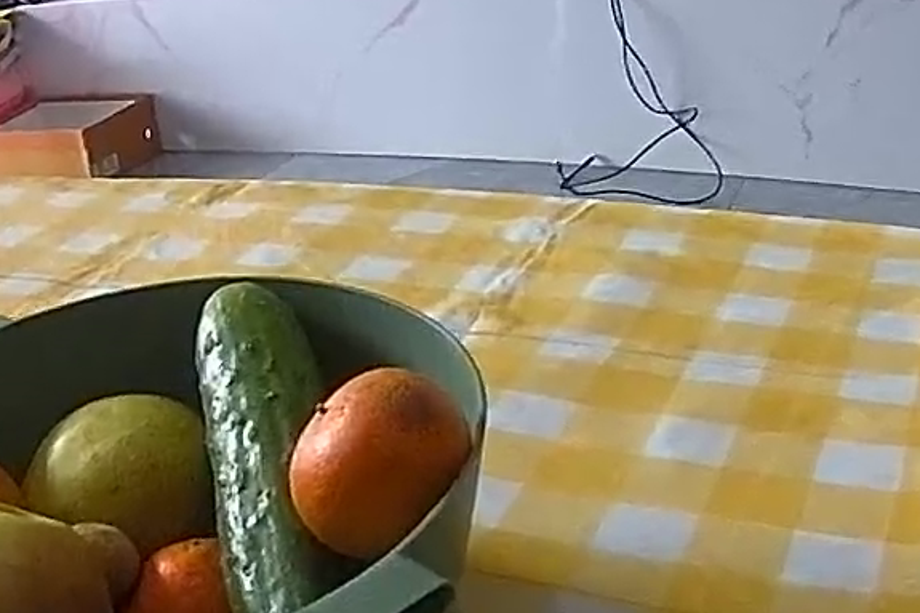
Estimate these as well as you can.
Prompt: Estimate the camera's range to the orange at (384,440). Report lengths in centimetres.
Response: Around 27.5 cm.

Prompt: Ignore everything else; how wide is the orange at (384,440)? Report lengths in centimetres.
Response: Around 4.7 cm.

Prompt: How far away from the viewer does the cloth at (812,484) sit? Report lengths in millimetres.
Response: Around 409 mm.

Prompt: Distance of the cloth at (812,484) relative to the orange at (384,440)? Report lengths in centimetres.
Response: Around 18.3 cm.

